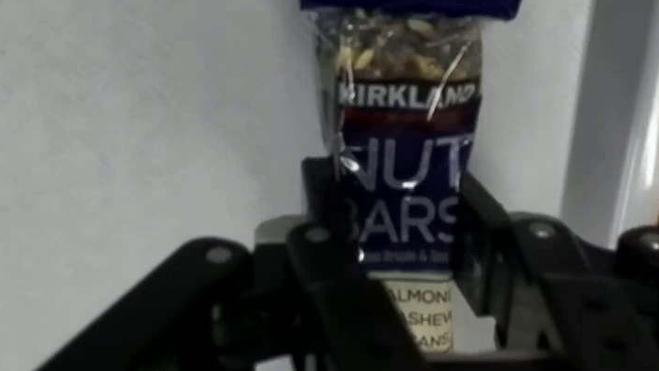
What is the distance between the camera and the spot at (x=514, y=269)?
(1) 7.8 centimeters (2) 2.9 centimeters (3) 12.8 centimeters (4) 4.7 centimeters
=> 3
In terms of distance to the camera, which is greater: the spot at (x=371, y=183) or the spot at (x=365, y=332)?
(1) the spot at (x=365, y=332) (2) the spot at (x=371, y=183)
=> 2
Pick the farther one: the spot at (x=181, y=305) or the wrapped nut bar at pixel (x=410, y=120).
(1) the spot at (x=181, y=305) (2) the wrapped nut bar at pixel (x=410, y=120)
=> 2
